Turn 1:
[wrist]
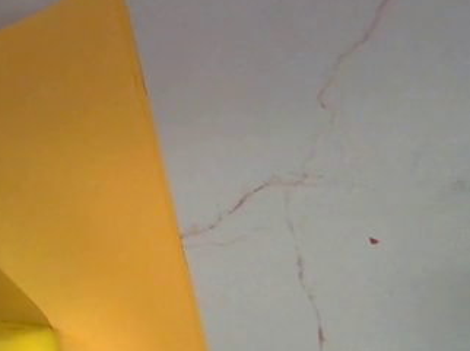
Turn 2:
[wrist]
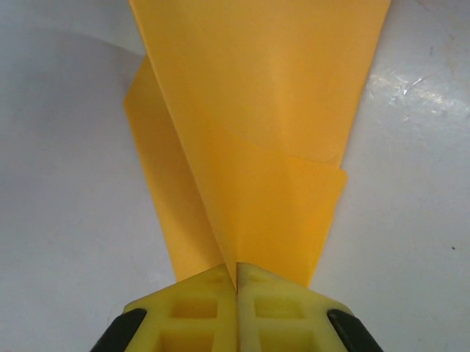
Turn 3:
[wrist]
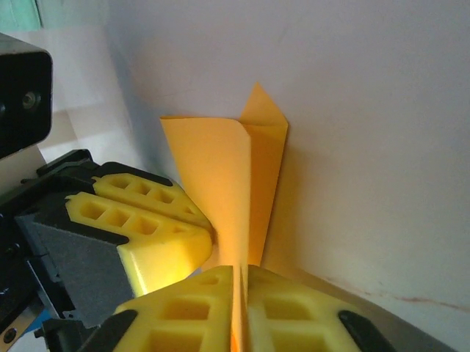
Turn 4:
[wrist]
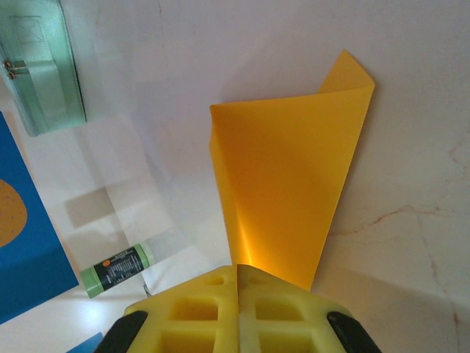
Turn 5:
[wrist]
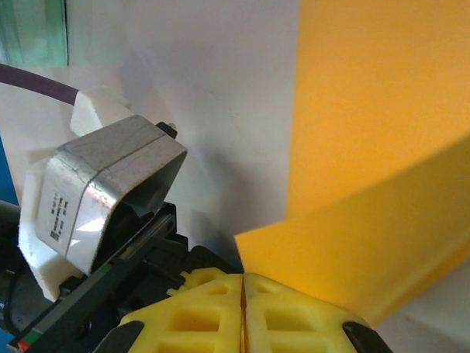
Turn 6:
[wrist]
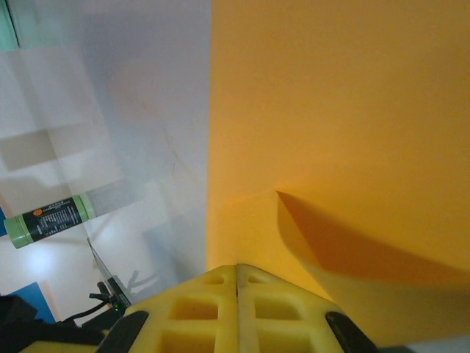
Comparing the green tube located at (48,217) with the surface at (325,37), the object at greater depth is the green tube located at (48,217).
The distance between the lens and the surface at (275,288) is 2.9 inches.
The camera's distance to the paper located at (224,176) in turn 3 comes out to 4.1 inches.
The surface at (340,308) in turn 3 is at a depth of 2.5 inches.
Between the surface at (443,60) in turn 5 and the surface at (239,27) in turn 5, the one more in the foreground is the surface at (443,60) in turn 5.
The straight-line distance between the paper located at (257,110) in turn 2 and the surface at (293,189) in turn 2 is 1.3 inches.
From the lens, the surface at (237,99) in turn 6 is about 2.7 inches away.
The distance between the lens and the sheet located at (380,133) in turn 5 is 3.2 inches.
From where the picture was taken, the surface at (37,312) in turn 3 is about 5.5 inches away.
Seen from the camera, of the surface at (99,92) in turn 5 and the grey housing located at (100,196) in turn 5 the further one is the surface at (99,92) in turn 5.
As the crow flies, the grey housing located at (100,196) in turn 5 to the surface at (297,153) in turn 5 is 2.6 inches.
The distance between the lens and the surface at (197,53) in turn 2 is 4.9 inches.
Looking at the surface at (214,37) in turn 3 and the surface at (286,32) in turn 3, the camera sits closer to the surface at (286,32) in turn 3.
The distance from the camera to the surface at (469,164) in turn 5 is 2.4 inches.
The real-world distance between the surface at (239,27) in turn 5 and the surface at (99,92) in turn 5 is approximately 2.4 inches.
